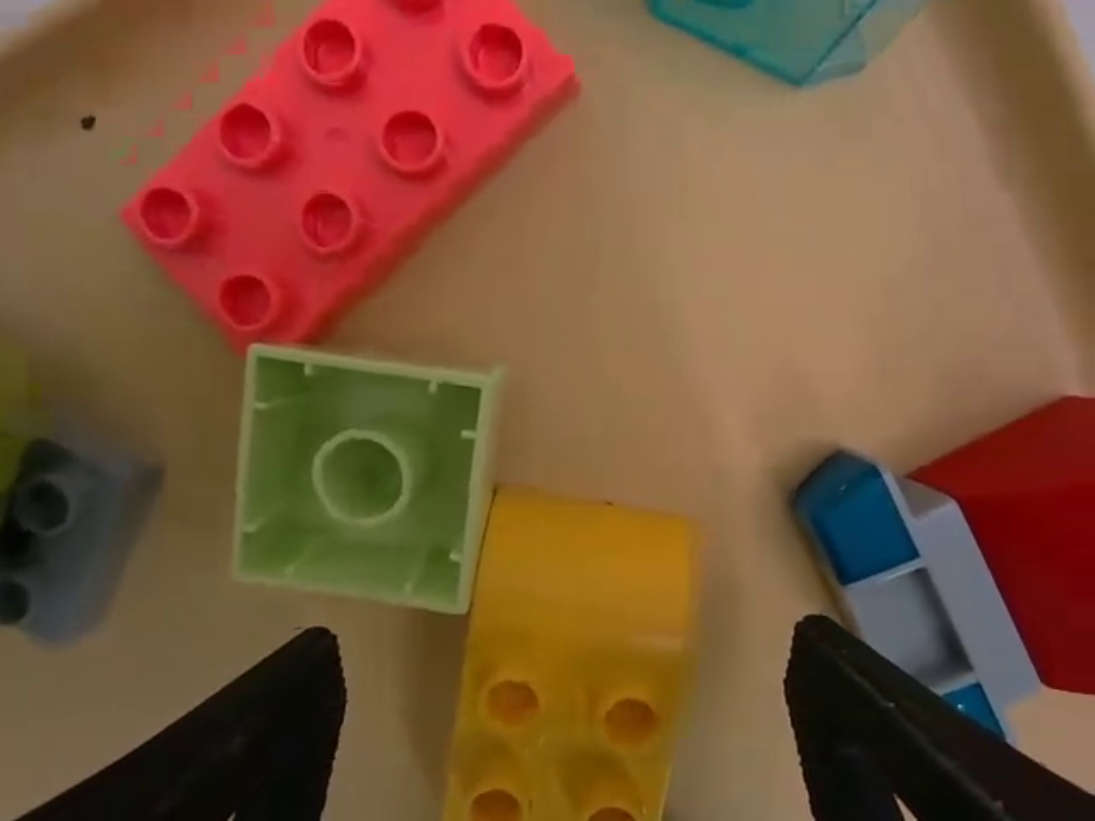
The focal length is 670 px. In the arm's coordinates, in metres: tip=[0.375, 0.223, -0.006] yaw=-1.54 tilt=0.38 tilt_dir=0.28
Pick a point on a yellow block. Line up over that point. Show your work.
Yellow block: at (577, 590)
Where the gripper would land: (565, 659)
Gap right in the picture ≈ 0.001 m
Gap up in the picture ≈ 0.010 m
Picture right, in the arm's axes = (cos(yaw), sin(yaw)) = (cos(-1.54), sin(-1.54)) = (0.031, -1.000)
Picture up, in the arm's axes = (-sin(yaw), cos(yaw)) = (1.000, 0.031)
Move = gap right × picture right + gap up × picture up = 0.001 × (0.031, -1.000) + 0.010 × (1.000, 0.031) = (0.010, -0.001) m
Goal = tip + move = (0.375, 0.223) + (0.010, -0.001) = (0.385, 0.222) m
Distance to move = √(0.010² + (-0.001)²) = 0.010 m
Lined up before the move (within 0.02 m)? 0.010 < 0.02, so yes
